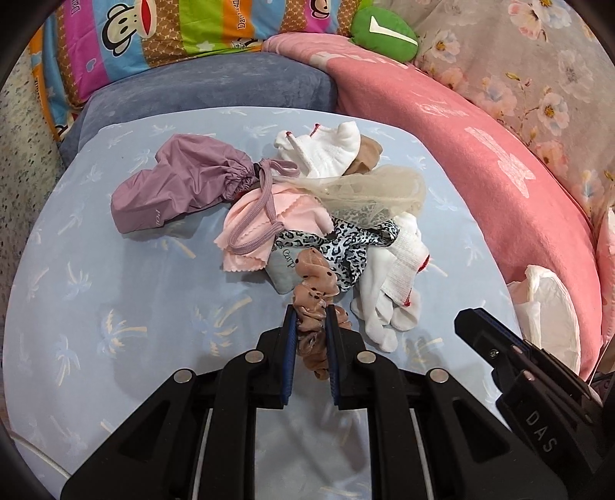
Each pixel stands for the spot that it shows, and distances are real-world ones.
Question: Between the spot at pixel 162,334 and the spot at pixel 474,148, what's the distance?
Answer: 569 mm.

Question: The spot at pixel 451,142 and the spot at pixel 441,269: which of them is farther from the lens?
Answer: The spot at pixel 451,142.

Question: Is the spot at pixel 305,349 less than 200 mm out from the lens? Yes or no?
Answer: Yes.

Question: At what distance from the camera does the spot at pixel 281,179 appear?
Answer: 189 mm.

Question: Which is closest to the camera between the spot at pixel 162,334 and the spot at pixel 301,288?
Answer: The spot at pixel 301,288.

